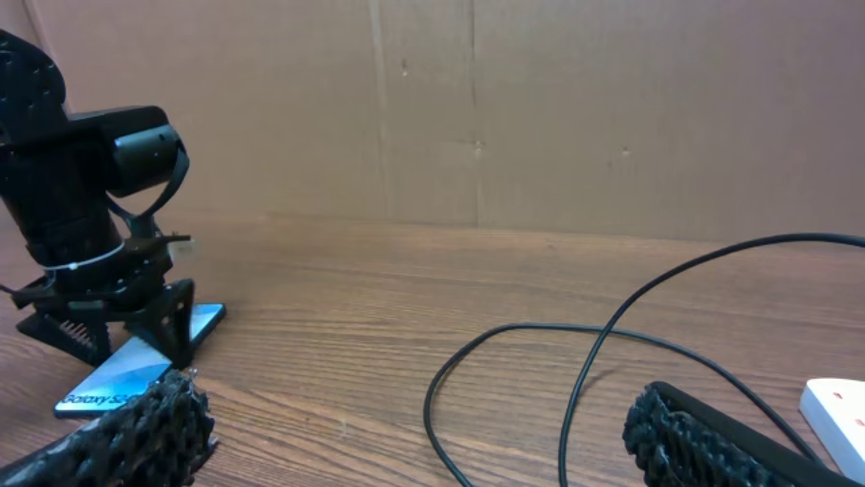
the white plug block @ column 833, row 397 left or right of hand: Right.
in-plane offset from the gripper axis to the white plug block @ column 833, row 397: 0.265 m to the right and 0.141 m down.
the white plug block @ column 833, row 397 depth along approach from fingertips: 0.149 m.
